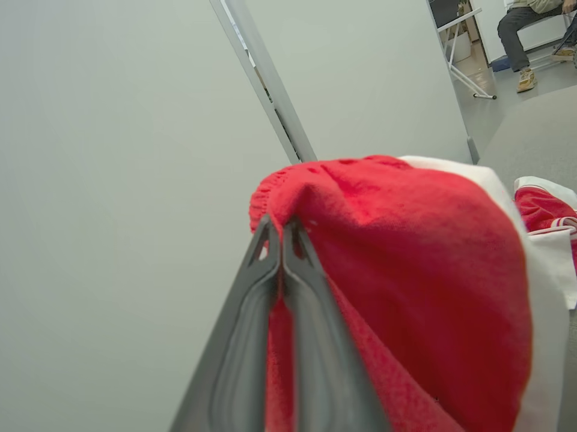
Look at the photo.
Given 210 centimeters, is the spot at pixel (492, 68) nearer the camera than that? no
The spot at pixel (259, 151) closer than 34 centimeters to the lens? no
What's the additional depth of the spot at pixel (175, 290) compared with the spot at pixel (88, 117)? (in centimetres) approximately 8.5 centimeters
